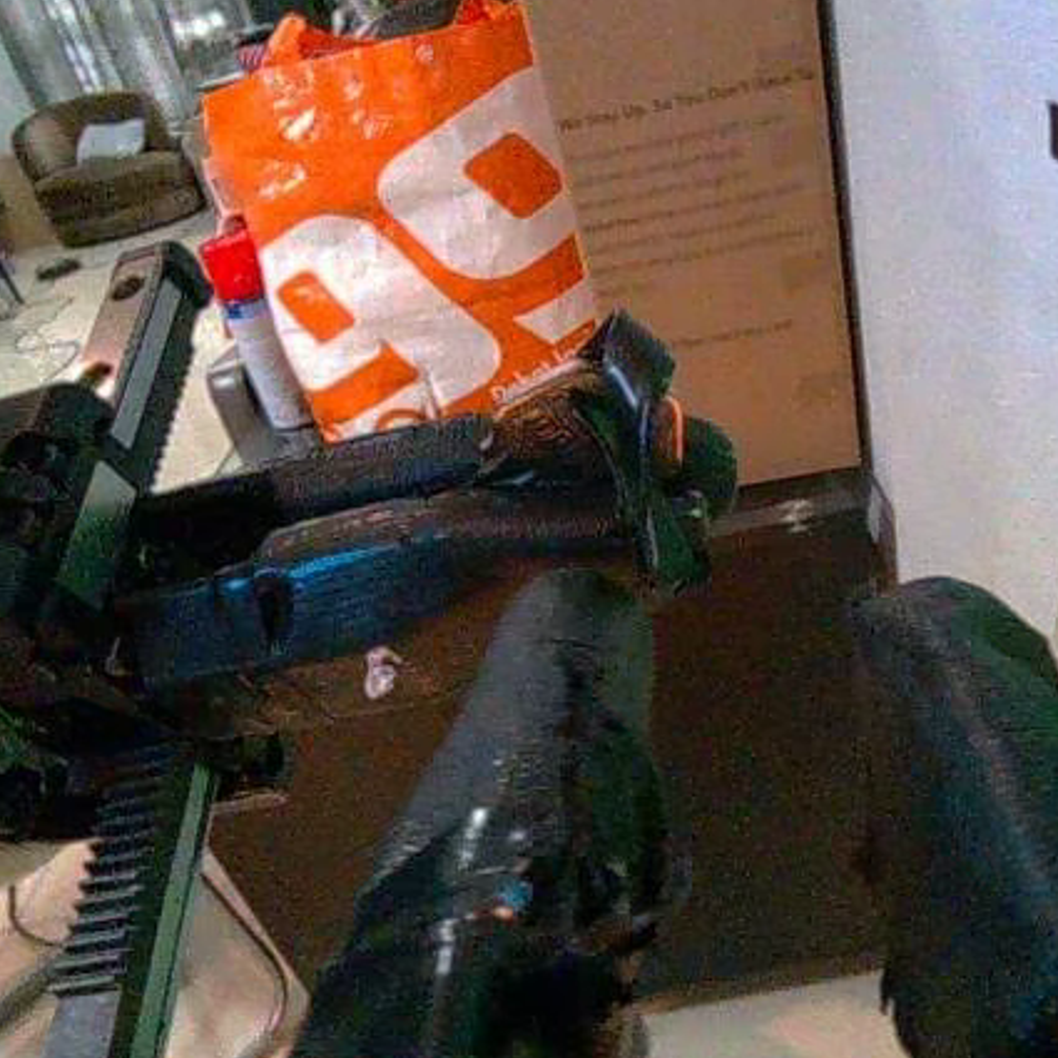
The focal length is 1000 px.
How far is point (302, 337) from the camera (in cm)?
78.7
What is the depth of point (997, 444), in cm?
41.7
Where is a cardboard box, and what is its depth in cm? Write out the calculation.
Position in the image: (680, 46)
Edge pixels: (580, 216), (833, 191)
Span in pixels = √((833 − 580)² + (216 − 191)²) = 254 px
Actual span ≈ 15.1 cm
Depth = focal length × actual span ÷ span in pixels = 1000 × 15.1 ÷ 254 = 59.4 cm
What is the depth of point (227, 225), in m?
0.84
